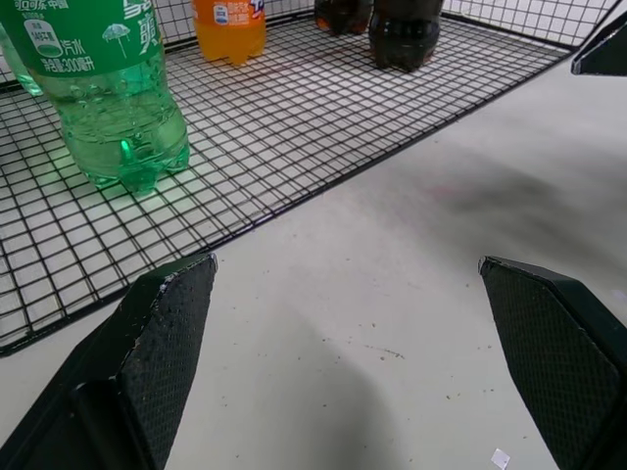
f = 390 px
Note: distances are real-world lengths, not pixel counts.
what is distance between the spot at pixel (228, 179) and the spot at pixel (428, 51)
21.8 centimetres
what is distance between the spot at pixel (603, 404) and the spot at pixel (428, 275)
11.1 centimetres
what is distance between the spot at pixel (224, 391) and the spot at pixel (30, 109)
28.4 centimetres
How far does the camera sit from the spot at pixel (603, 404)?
5.9 centimetres
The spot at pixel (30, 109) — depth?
28.8 centimetres
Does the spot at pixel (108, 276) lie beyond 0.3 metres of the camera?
nope
